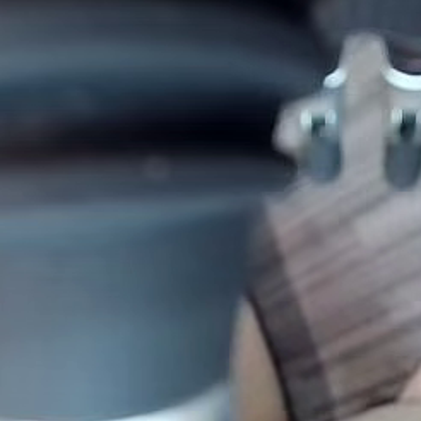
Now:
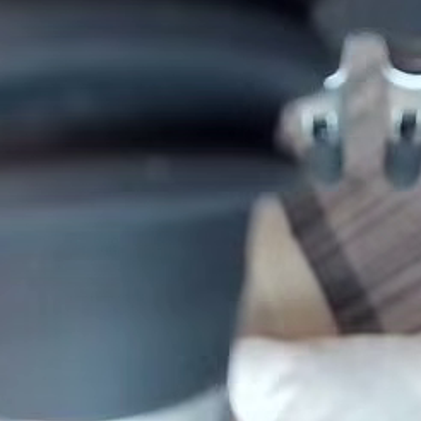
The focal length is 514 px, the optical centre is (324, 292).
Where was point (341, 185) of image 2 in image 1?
[301, 237]
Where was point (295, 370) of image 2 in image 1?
out of view
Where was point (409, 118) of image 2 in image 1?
on the gripper
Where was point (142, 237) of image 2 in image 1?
on the gripper
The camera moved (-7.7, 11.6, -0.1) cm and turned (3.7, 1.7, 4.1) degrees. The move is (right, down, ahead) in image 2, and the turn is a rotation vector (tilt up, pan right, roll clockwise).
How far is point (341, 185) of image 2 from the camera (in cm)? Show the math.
Match in image 1: (301, 237)
Lens distortion: small
Corrected for the turn = (301, 237) rotated by (-3.7, -1.7, -4.1) degrees = (283, 273)
Shift in y = 273 - 185 = 88 px
Pixels from centre = 273 - 292 = -19 px
Depth = (focal length × move down - pixels from centre × move ahead) / shift = (514 × 11.6 - (-19) × (-0.1)) / 88 = (5962.4 - 1.9) / 88 = 5960.5 / 88 = 67.7 cm
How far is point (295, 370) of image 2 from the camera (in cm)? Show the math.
Match in image 1: out of view, so can't triangulate
Estimated depth ≈ 31.2 cm
